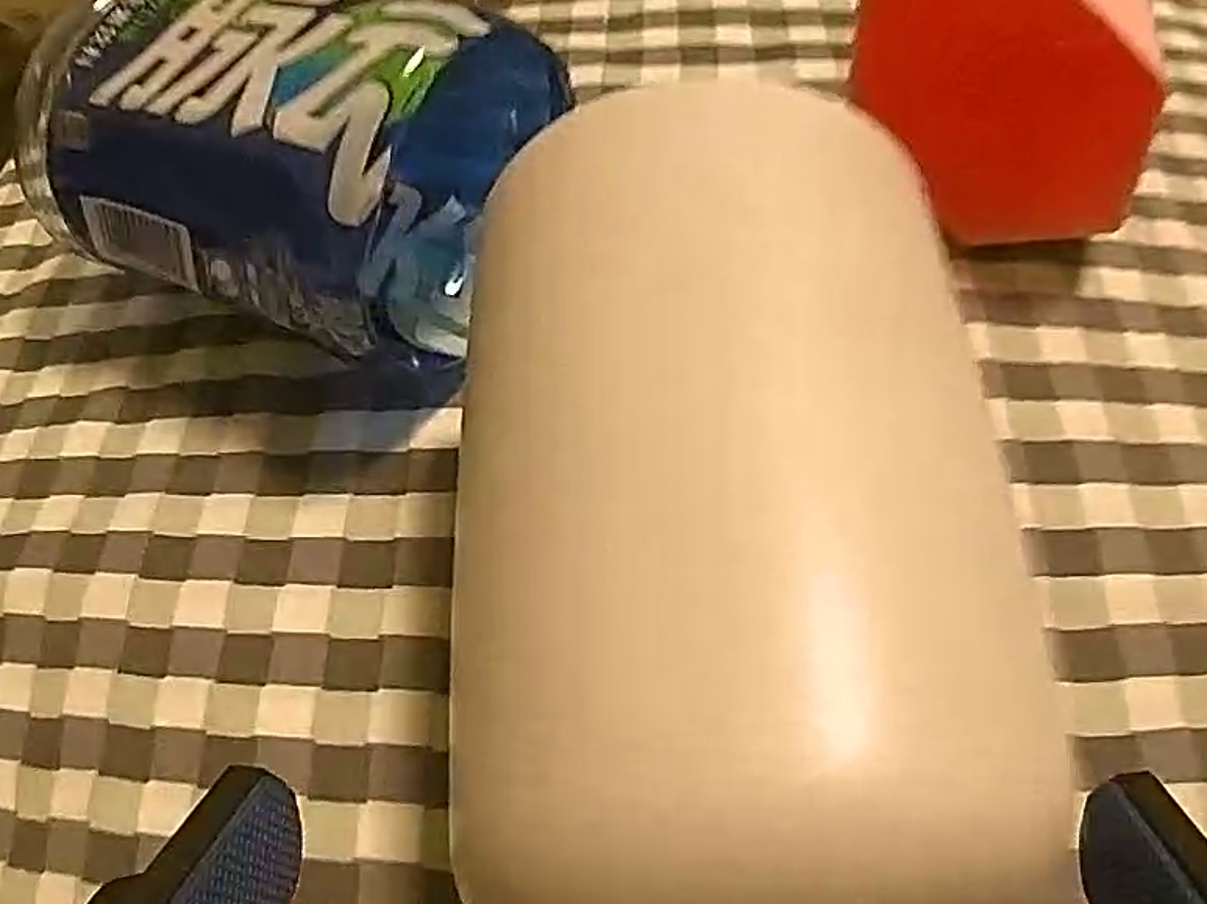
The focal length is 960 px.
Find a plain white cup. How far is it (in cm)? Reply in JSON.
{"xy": [726, 533], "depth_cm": 9.2}
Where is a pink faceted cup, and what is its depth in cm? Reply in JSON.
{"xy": [1015, 80], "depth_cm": 16.2}
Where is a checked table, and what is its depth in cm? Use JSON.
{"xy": [133, 595], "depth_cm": 15.5}
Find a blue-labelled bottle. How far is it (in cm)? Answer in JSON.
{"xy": [274, 158], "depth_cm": 13.0}
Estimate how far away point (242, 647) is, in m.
0.150
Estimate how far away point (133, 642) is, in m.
0.150
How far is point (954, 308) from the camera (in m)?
0.122
